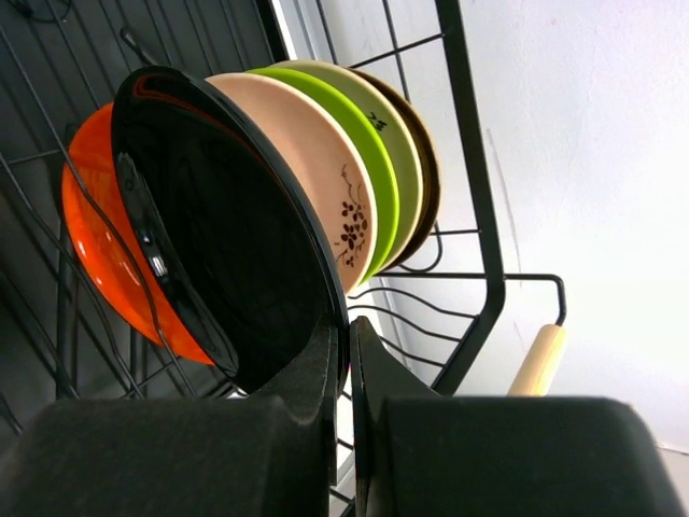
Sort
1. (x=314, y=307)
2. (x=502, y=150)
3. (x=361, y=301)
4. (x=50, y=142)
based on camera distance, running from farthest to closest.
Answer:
1. (x=361, y=301)
2. (x=502, y=150)
3. (x=50, y=142)
4. (x=314, y=307)

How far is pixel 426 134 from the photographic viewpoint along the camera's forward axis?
26.4cm

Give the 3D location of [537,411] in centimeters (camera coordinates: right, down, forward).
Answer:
(1.5, 1.2, 3.3)

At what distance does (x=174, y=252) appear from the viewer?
0.206 m

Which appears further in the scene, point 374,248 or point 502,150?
point 502,150

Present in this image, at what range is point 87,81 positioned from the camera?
0.251 m

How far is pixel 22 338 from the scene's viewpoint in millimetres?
226

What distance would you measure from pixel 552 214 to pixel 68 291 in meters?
0.406

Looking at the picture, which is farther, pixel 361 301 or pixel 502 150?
pixel 361 301

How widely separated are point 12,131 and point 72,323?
0.109 metres

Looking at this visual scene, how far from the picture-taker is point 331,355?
10.4 centimetres

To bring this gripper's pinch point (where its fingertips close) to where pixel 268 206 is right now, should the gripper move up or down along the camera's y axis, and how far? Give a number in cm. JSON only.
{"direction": "up", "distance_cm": 4.3}

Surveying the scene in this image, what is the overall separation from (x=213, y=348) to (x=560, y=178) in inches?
13.61

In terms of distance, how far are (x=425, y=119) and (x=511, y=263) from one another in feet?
0.595

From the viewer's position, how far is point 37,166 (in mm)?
233

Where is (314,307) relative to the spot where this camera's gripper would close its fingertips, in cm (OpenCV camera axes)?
(-1.2, -0.5, 1.4)

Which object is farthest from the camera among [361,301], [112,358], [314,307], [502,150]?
[361,301]

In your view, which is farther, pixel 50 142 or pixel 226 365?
pixel 50 142

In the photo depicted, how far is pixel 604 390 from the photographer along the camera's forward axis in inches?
18.64

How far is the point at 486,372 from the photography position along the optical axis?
556 millimetres

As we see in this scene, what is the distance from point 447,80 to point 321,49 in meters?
0.130

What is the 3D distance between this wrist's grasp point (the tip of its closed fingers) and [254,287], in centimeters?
5.5

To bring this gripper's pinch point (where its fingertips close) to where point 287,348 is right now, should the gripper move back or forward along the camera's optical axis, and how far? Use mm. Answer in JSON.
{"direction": "forward", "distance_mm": 37}

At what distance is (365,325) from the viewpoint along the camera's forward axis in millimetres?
131

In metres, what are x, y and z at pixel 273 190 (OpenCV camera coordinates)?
(-0.028, -0.026, 0.152)

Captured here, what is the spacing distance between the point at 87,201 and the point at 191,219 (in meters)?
0.073

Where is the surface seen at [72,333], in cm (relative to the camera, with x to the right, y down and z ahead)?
(-16.3, 4.1, 24.4)
